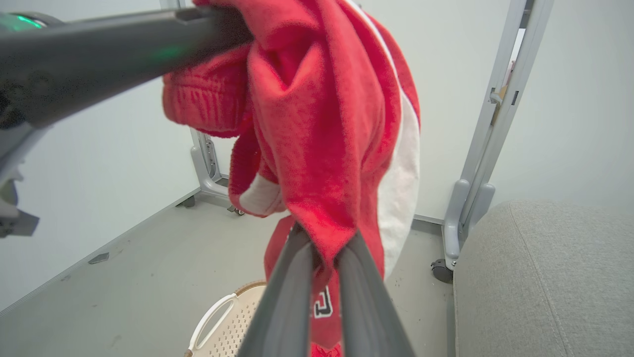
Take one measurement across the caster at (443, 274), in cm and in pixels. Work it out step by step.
True size ≈ 6.7 cm
Opposite edges: (435, 261), (449, 282)
Size in pixels = √((449 − 435)² + (282 − 261)²) = 25 px
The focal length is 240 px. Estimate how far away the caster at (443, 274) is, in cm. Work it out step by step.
Distance from the camera = focal length × true size ÷ size in pixels = 240 × 6.7 ÷ 25 = 64.3 cm
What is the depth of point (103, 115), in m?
0.63
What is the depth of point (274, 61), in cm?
7.6
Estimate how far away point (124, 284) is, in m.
0.68
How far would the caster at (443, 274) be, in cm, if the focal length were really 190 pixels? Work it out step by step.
Distance from the camera = focal length × true size ÷ size in pixels = 190 × 6.7 ÷ 25 = 50.9 cm
